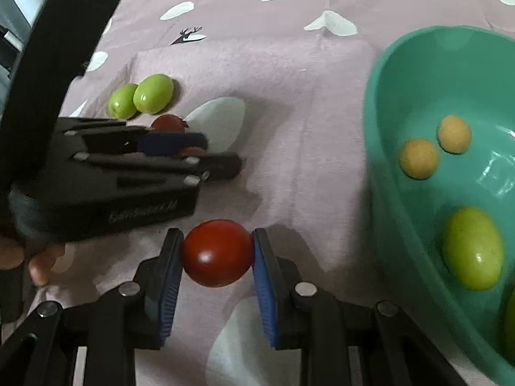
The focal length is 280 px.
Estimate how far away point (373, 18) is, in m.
0.27
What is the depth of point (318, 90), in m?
0.20
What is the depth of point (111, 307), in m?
0.07
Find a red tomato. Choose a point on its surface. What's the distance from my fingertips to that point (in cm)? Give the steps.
Where the fingertips would meet: pixel (221, 243), depth ≈ 12.9 cm
Red tomato: pixel (216, 254), depth ≈ 10.3 cm
Ahead = object depth - fingertip depth = 10.3 - 12.9 = -2.6 cm
Right of the fingertips ≈ -0.2 cm
Down from the fingertips ≈ -0.3 cm
Distance = √(ahead² + right² + down²) = √((-2.6)² + (-0.2)² + (-0.3)²) = 2.6 cm
